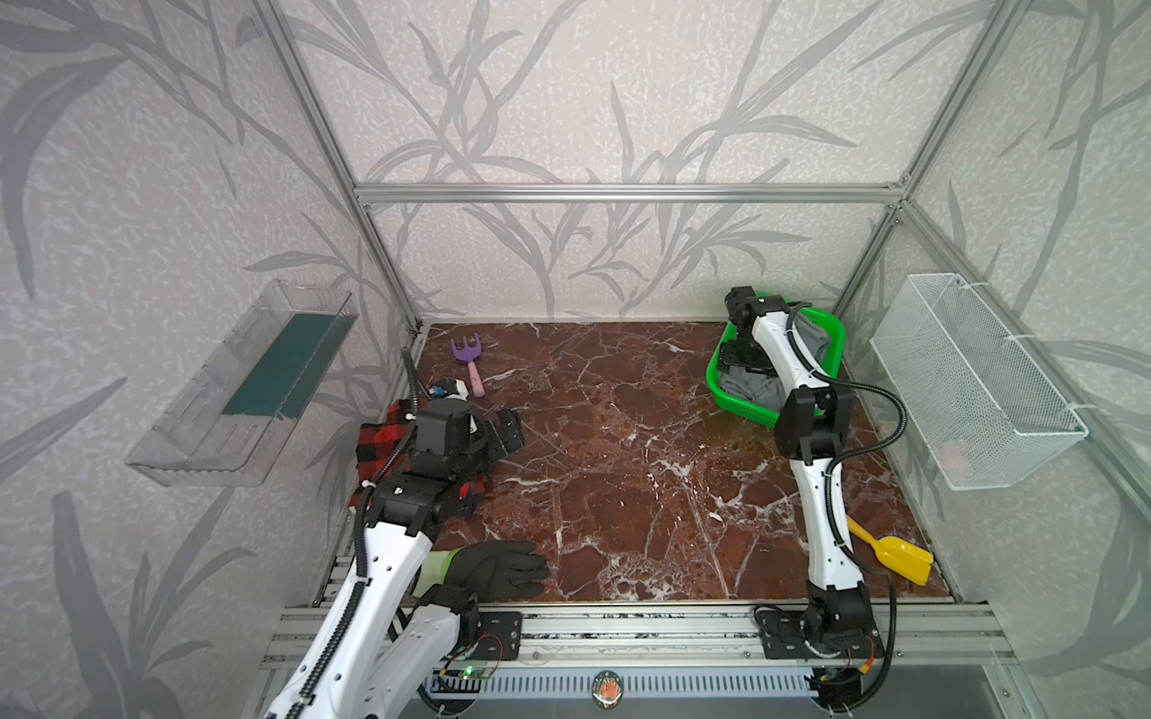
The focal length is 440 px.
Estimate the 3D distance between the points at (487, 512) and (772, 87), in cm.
100.2
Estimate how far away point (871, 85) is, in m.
0.835
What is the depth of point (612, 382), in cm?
112.1
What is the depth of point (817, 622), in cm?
67.3
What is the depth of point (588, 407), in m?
1.067
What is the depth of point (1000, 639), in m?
0.763
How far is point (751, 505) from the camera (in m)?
0.914
